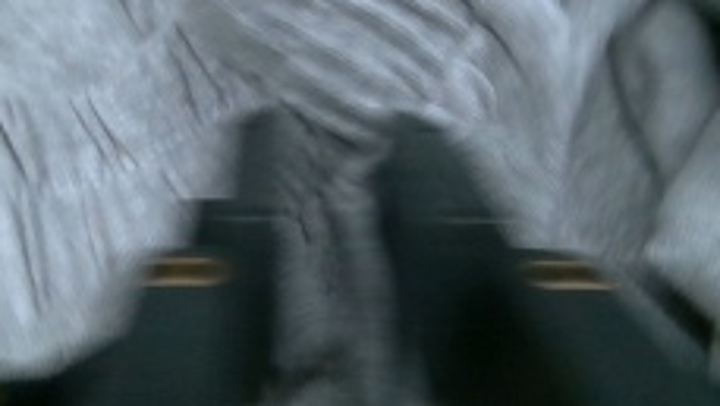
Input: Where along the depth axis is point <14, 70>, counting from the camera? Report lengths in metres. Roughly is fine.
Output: ~0.14 metres
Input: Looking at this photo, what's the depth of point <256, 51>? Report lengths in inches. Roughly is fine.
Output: ~5 inches
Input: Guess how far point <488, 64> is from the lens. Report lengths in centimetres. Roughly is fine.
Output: ~11 centimetres
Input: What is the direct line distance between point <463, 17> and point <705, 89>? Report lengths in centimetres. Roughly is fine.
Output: ~4 centimetres
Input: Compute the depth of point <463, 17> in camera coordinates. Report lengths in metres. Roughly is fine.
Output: ~0.12 metres
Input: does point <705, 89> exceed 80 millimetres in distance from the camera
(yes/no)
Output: Yes
